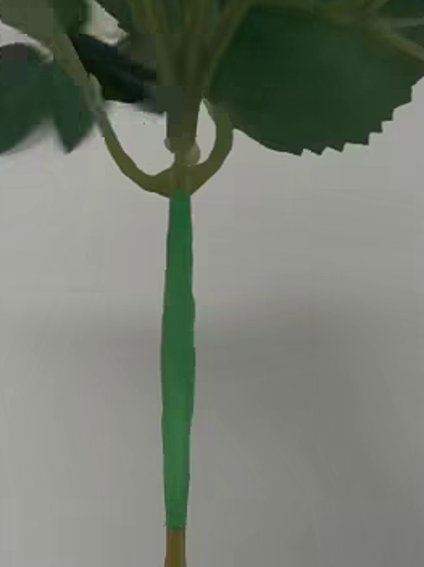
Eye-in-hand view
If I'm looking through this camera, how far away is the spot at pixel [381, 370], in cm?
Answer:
30.6 cm.
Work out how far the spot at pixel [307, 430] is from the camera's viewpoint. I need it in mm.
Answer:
296 mm.
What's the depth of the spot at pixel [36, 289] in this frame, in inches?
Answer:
11.8 in.
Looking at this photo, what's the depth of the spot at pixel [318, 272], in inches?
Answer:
12.5 in.
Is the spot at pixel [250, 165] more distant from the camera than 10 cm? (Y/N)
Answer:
Y.
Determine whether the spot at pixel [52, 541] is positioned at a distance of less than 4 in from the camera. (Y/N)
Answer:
N.
